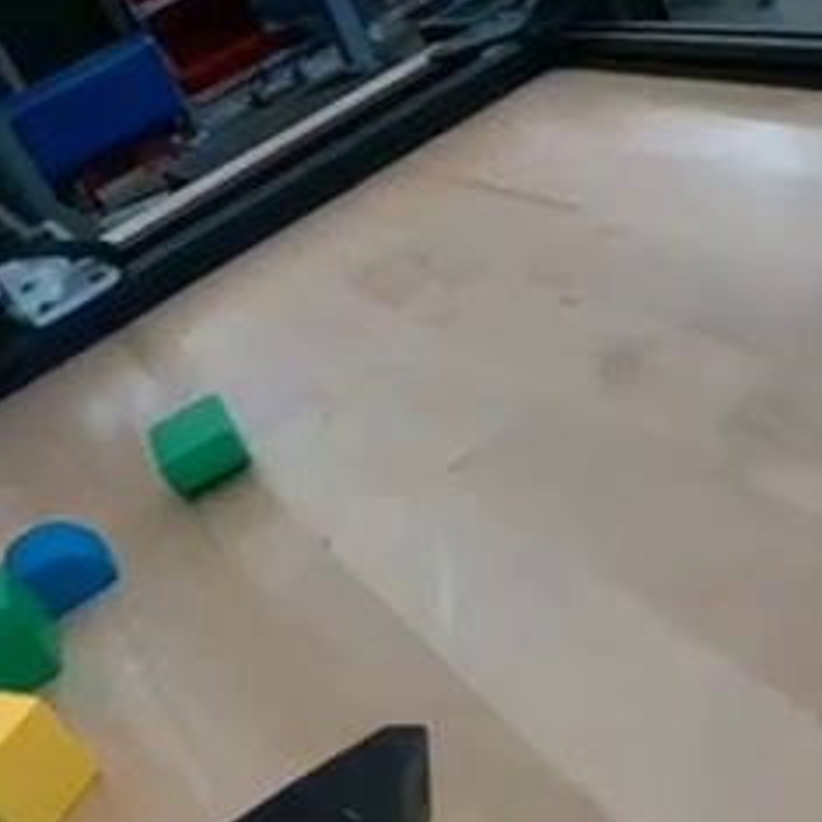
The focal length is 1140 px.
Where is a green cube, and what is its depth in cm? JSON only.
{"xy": [197, 445], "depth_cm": 41.0}
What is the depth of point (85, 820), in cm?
30.6
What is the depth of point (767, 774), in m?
0.24
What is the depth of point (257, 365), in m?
0.50
